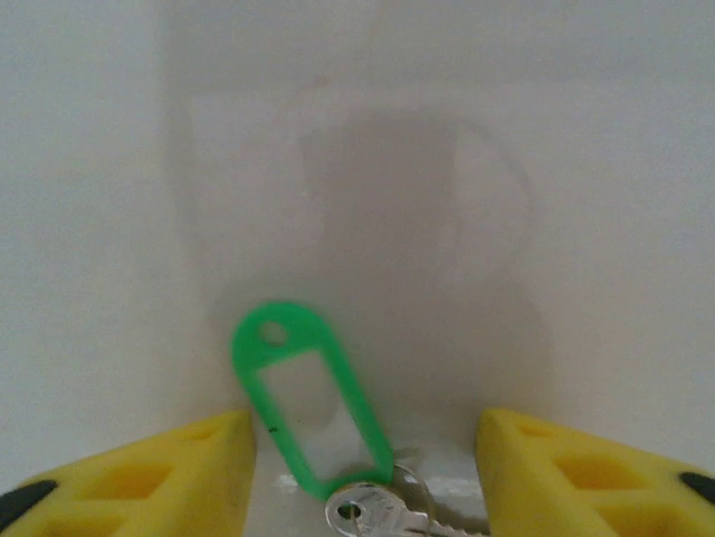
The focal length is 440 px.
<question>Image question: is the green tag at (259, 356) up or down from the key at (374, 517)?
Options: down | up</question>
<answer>up</answer>
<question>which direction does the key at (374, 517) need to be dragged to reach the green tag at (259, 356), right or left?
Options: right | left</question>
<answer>left</answer>
